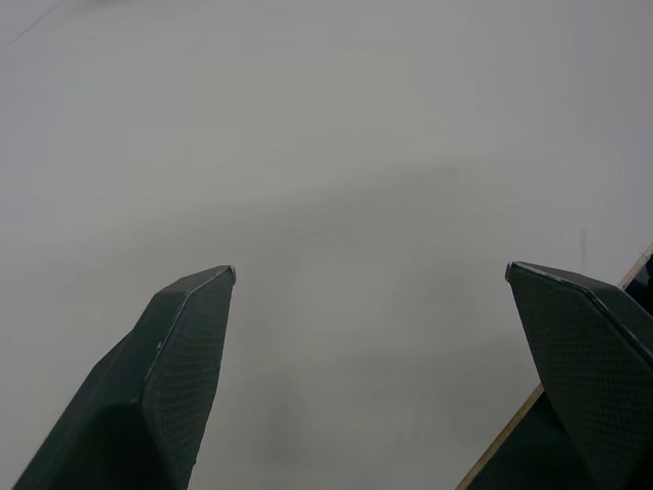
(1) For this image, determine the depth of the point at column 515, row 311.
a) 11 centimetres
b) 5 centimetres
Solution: a
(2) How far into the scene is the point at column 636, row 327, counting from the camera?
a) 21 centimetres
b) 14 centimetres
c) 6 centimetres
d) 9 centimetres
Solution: c
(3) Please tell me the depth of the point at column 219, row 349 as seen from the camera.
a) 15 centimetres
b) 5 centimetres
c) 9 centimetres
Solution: c
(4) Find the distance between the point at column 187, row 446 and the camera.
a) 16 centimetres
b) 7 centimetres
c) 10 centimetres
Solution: b
